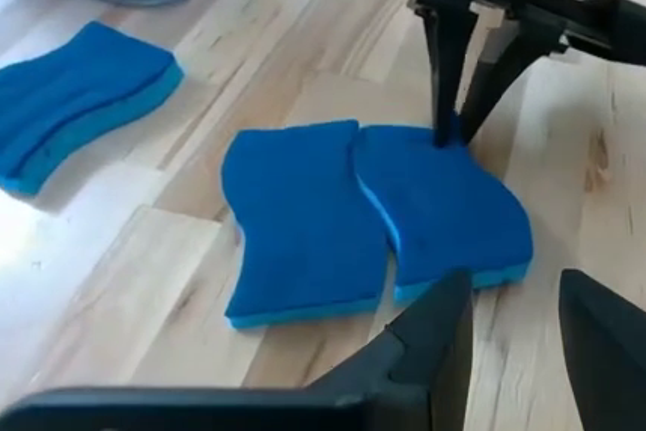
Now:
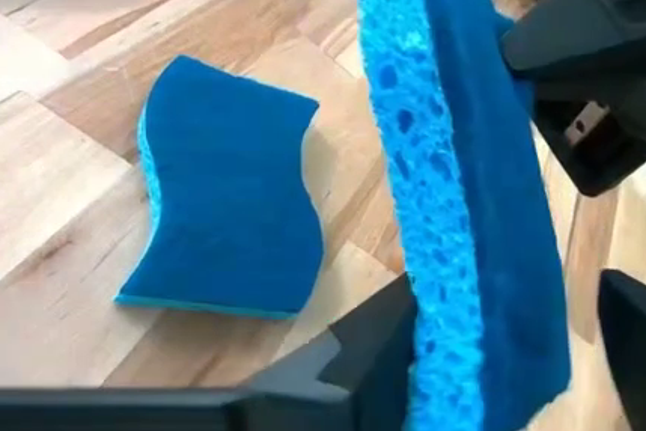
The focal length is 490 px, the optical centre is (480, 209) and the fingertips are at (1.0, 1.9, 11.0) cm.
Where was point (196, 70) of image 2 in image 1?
[252, 137]
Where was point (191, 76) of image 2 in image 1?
[250, 143]
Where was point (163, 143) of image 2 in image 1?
[240, 201]
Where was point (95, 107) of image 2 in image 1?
[188, 194]
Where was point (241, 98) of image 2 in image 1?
[291, 144]
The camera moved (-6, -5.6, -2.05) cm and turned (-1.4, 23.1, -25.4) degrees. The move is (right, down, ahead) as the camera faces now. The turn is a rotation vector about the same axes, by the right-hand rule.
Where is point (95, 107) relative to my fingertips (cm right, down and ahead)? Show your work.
In image 1: (188, 194)
Lens distortion: small
Without the rotation = (188, 194) rotated by (1.4, -23.1, 25.4) degrees = (-123, -62)
Shift in x = -123 - 95 = -218 px
Pixels from centre = -123 - 480 = -603 px
Depth = (focal length * move right - pixels from centre * move ahead) / shift = (490 * (-6) - (-603) * (-2.05)) / (-218) = (-2940 - 1236.15) / (-218) = -4176.15 / (-218) = 19.2 cm
Right of the camera ≈ -15.3 cm
Down from the camera ≈ -4.1 cm
From the fingertips = (right, down, depth) - fingertips = (-15.3, -4.1, 19.2) - (1.0, 1.9, 11.0) = (-16.3, -6.0, 8.2) cm
Would closing now pinch that exact spot? no
